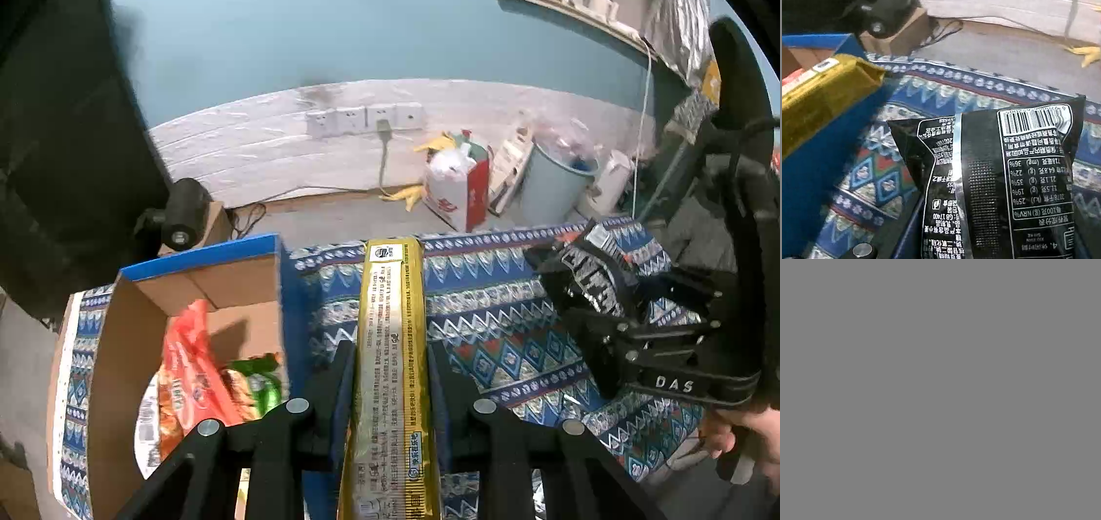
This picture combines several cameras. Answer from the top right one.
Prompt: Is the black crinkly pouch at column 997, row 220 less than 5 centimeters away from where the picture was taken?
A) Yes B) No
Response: B

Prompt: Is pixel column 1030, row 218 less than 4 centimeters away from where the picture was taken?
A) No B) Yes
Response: A

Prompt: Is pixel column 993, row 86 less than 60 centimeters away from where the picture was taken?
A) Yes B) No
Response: A

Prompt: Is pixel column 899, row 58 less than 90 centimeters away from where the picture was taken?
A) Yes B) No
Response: A

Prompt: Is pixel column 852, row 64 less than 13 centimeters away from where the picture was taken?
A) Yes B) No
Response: B

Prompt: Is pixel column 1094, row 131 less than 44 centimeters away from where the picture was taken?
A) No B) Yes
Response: B

